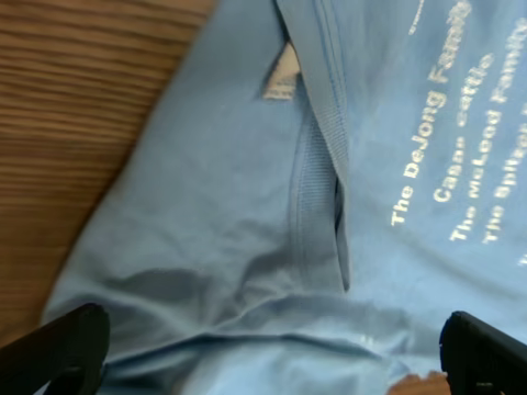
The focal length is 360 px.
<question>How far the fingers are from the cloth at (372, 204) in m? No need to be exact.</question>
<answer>0.11 m.</answer>
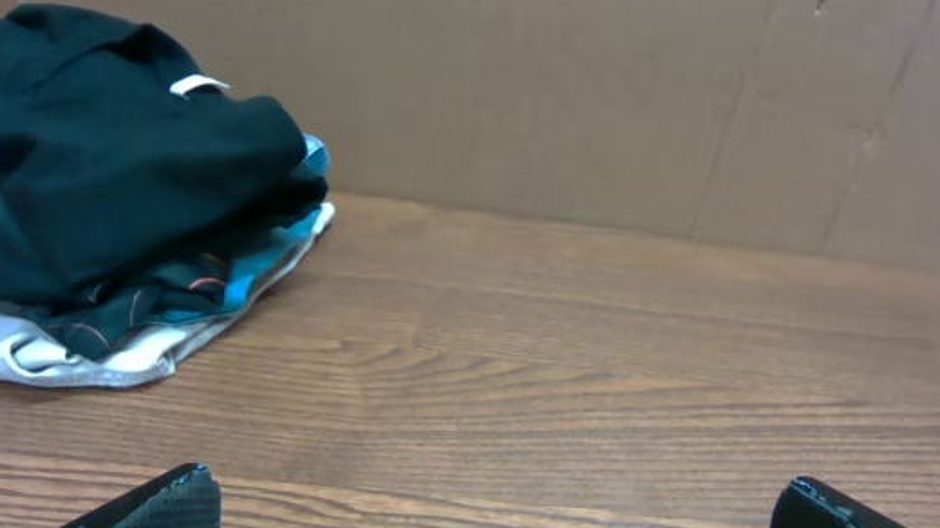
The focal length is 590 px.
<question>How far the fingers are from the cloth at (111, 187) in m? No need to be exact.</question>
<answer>0.30 m.</answer>
